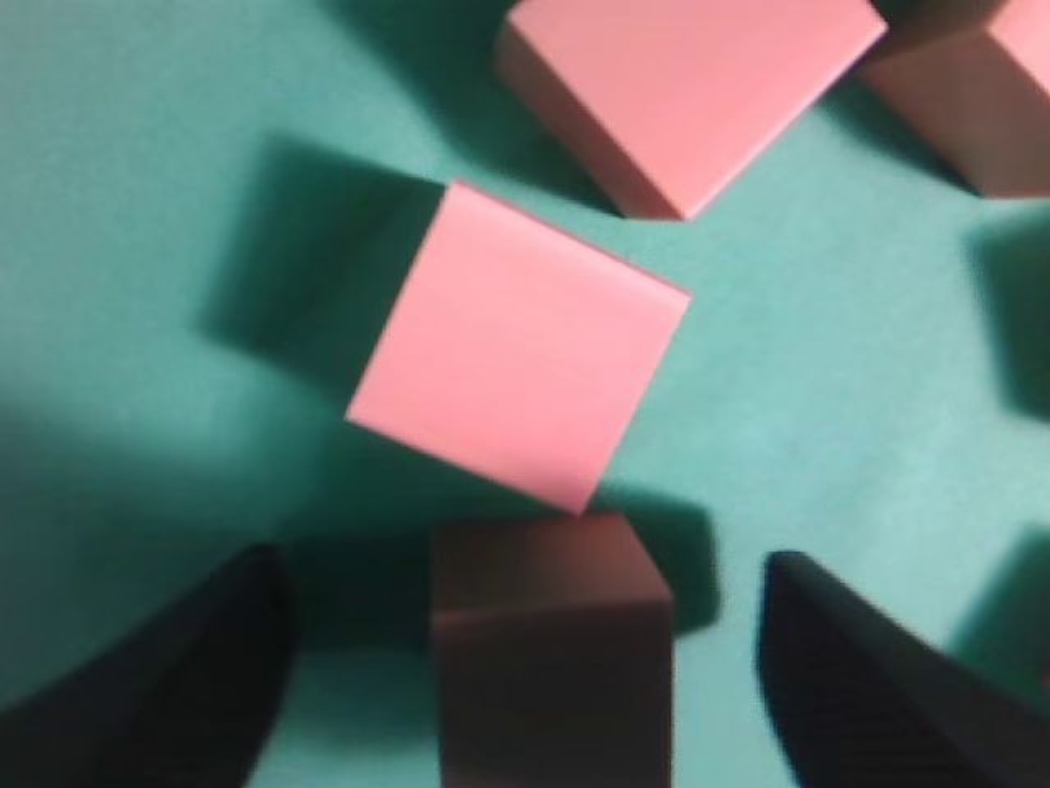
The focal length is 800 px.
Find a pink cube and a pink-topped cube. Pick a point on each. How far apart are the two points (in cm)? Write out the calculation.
Pink cube: pixel (665, 94), depth ≈ 8.9 cm
Pink-topped cube: pixel (522, 343), depth ≈ 9.1 cm
Difference across the image ≈ 3.2 cm
Depth difference = 9.1 − 8.9 = 0.2 cm
Total distance = √(difference across the image² + depth difference²) = √(3.2² + 0.2²) = 3.2 cm
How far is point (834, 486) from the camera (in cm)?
13.2
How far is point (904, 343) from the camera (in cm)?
12.9
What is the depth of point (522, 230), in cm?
8.9
